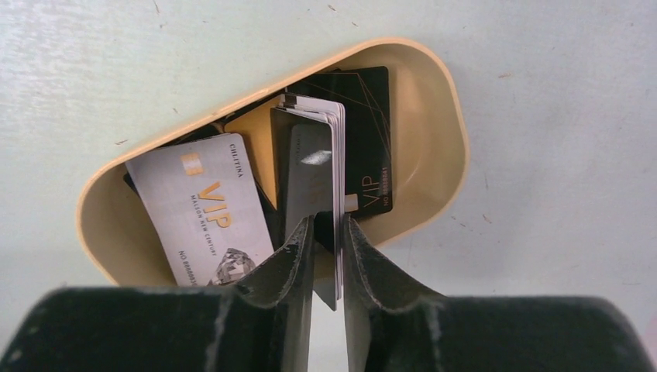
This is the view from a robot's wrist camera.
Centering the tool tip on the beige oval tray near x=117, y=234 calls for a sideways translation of 10.4 cm to the left.
